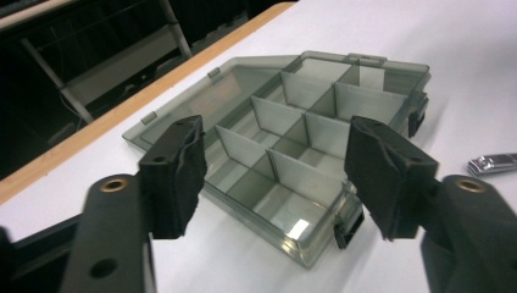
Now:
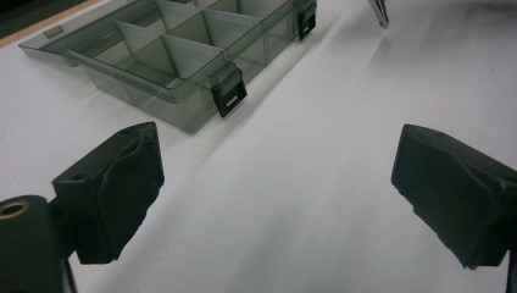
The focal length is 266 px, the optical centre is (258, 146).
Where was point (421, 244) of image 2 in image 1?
out of view
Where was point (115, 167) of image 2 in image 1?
on the gripper
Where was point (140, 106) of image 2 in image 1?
[243, 221]
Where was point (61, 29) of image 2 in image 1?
[155, 115]
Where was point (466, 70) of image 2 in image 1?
out of view
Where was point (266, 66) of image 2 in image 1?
hidden
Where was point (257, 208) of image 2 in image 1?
out of view
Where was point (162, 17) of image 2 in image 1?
[255, 111]
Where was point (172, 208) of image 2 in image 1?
out of view
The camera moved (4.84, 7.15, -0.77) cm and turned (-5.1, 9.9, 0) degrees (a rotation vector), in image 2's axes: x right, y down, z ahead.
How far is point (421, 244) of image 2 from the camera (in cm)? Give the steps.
Same point in image 1: out of view, so can't triangulate
Depth by eye ≈ 12.4 cm
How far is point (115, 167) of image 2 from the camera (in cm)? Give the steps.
Same point in image 1: it moves with the camera, so can't triangulate
Depth by eye ≈ 6.9 cm
